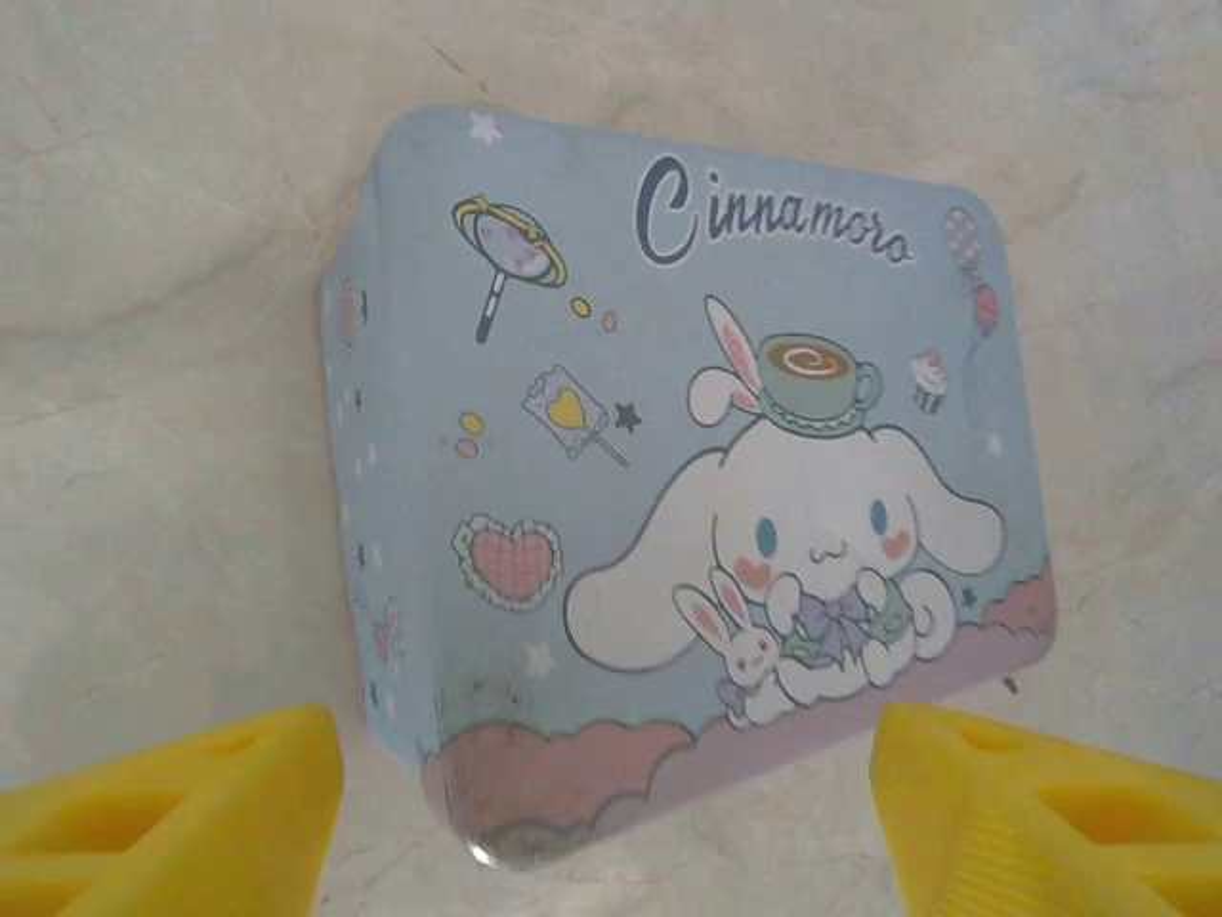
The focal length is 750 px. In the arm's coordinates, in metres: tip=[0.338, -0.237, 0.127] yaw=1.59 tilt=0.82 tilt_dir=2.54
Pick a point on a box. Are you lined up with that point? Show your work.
Box: at (688, 480)
Spot straight below the gripper: (495, 712)
Error right in the image ≈ 0.038 m
Error up in the image ≈ 0.041 m
Image right, in the arm's axes = (cos(yaw), sin(yaw)) = (cos(1.59), sin(1.59)) = (-0.019, 1.000)
Image up, in the arm's axes = (-sin(yaw), cos(yaw)) = (-1.000, -0.019)
Move = error right · image right + error up · image up = 0.038 · (-0.019, 1.000) + 0.041 · (-1.000, -0.019) = (-0.042, 0.037) m
New position = tip + move = (0.338, -0.237) + (-0.042, 0.037) = (0.296, -0.200) m
Distance to move = √((-0.042)² + 0.037²) = 0.056 m
Lined up (within 0.02 m)? 0.056 ≥ 0.02, so no
